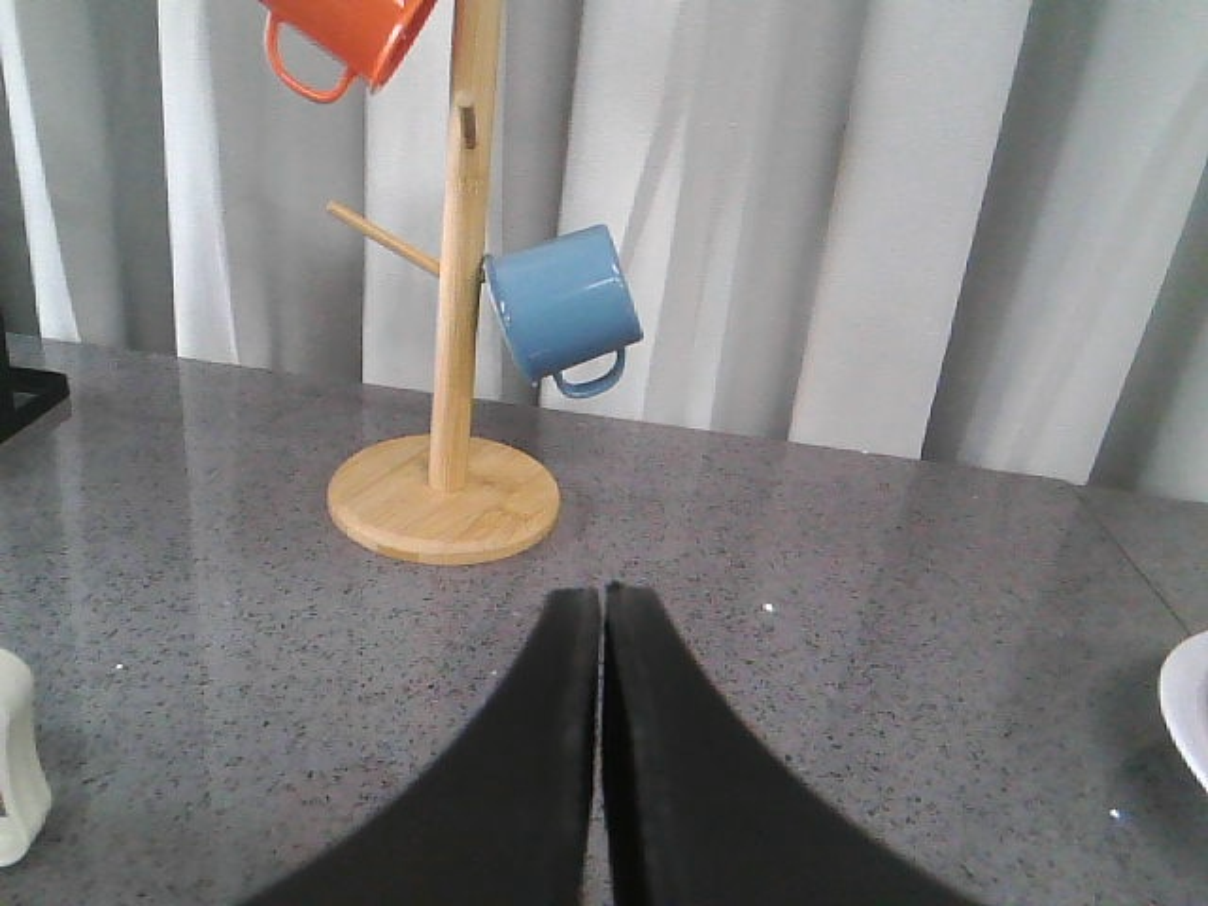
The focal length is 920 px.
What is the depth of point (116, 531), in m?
0.480
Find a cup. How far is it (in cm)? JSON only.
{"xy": [559, 293], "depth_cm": 46.5}
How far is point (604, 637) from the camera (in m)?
0.100
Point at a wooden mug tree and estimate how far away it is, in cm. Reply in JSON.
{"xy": [446, 495], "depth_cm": 52.6}
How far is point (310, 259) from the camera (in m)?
0.685
